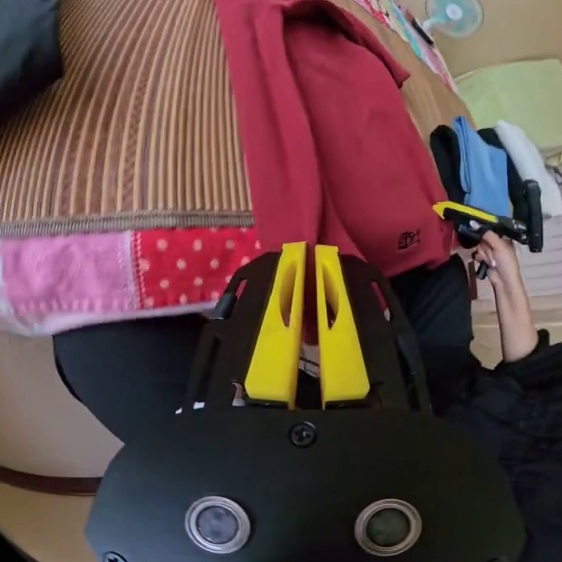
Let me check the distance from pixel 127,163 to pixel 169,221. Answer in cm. 6.5
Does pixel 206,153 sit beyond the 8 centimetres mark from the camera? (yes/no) yes
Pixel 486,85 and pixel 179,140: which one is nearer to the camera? pixel 179,140
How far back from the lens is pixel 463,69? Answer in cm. 108.0
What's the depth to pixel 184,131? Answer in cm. 18.3
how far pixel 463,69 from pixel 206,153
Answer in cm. 251.2
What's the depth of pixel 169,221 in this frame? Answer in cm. 17.9
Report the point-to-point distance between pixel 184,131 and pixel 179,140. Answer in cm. 1.2
